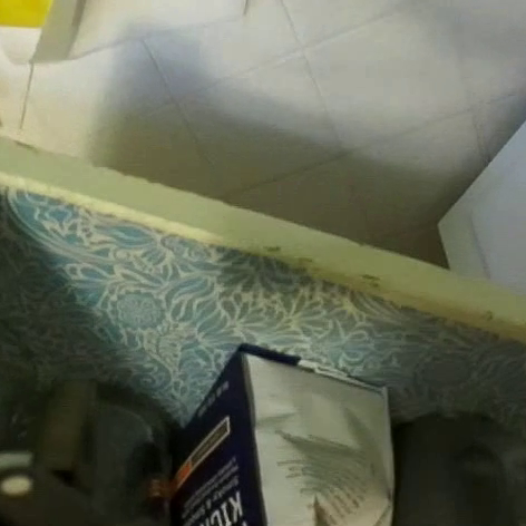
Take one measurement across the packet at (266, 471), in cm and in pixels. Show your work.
Real span ≈ 9.5 cm
Edges: (178, 449), (393, 503)
Apparent span = √((393 - 178)² + (503 - 449)²) = 222 px
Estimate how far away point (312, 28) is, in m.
0.618
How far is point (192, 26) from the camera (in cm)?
61.7
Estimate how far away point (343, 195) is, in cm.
73.0
